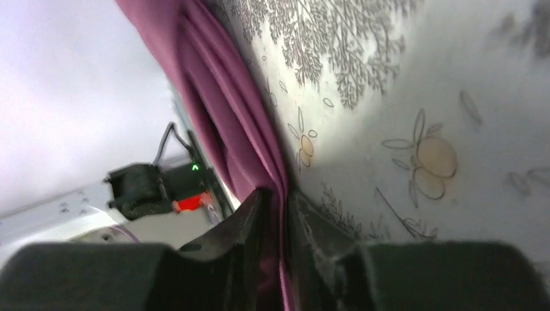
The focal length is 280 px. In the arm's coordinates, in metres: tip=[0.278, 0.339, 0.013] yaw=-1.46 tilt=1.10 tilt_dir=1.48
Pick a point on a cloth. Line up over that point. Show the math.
Cloth: pixel (191, 48)
Going straight down, the gripper lands at: (287, 188)
Offset right in the image ≈ -0.056 m
Offset up in the image ≈ 0.063 m
Image right, in the arm's axes = (cos(yaw), sin(yaw)) = (cos(-1.46), sin(-1.46)) = (0.111, -0.994)
Image up, in the arm's axes = (-sin(yaw), cos(yaw)) = (0.994, 0.111)
Move = offset right × image right + offset up × image up = -0.056 × (0.111, -0.994) + 0.063 × (0.994, 0.111) = (0.056, 0.063) m
Target = tip + move = (0.278, 0.339) + (0.056, 0.063) = (0.334, 0.402) m
Length of the move = √(0.056² + 0.063²) = 0.084 m
Lined up before moving (within 0.02 m)? 0.084 ≥ 0.02, so no
